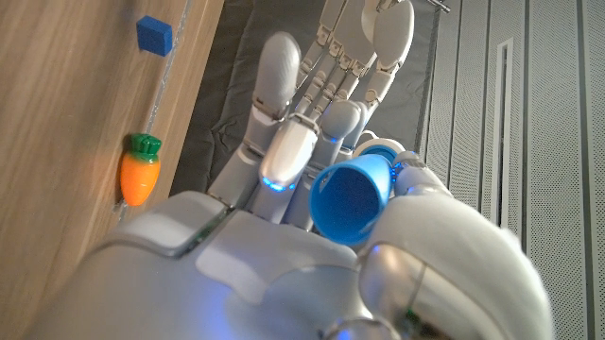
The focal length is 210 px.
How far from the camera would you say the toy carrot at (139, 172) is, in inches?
approximately 10.2 in
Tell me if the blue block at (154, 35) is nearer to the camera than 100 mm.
no
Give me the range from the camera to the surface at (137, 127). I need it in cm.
approximately 28.7 cm
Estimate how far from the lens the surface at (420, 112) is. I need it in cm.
approximately 85.8 cm
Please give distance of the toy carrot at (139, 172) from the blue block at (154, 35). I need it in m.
approximately 0.148 m
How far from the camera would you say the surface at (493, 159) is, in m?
approximately 0.894 m
